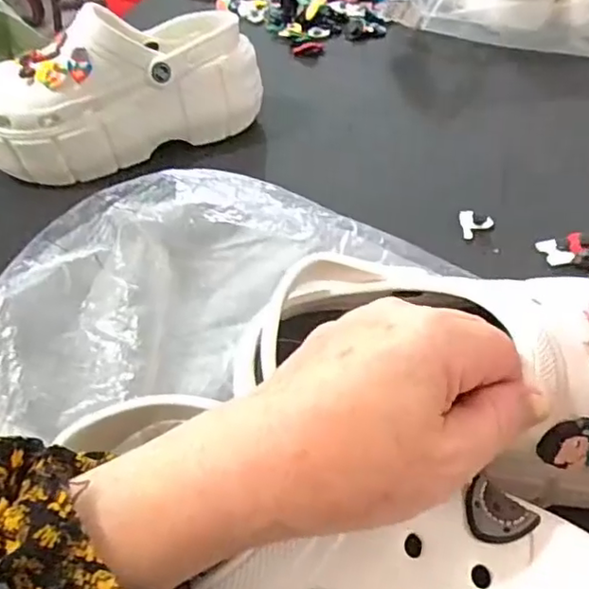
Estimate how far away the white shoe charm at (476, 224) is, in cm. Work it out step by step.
Edges: (459, 225), (494, 225)
Real span ~ 2.7 cm
Span in pixels = 494 - 459 = 35 px
Focal length ~ 620 px
Depth = focal length * real span / span in pixels = 620 * 2.7 / 35 = 47.8 cm
